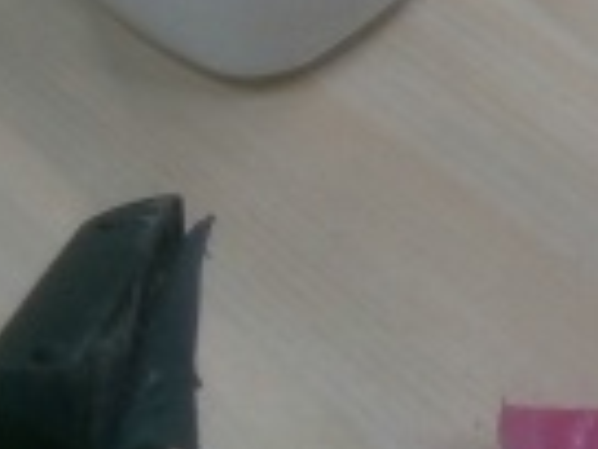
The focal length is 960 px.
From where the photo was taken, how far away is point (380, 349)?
17.0 cm

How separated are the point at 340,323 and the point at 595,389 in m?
0.046

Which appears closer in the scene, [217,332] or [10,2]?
[217,332]

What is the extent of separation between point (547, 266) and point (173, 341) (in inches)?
4.05

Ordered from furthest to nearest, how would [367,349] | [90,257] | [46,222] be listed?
[46,222], [367,349], [90,257]

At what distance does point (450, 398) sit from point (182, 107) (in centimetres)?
8.5

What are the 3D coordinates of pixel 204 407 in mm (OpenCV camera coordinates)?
(-16, 31, 166)

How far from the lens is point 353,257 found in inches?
7.13

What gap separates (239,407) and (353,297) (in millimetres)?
29

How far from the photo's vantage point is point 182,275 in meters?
0.098

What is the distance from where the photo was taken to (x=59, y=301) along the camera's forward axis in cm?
7.9

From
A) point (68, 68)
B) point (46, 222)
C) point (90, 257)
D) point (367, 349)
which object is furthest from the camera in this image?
point (68, 68)

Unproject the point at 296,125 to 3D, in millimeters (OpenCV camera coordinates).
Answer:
(0, -21, 200)

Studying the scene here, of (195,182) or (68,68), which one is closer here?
(195,182)

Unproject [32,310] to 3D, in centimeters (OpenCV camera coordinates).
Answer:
(-2.1, 0.7, 7.8)

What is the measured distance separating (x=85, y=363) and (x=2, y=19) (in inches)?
6.80

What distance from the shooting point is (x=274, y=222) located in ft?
0.612

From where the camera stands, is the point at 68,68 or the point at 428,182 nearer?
the point at 428,182

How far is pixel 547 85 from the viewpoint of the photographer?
0.202m

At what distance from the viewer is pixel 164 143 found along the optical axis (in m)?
0.200

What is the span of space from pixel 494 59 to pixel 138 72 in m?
0.078

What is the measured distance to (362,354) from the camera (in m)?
0.169

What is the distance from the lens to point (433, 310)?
0.173 m
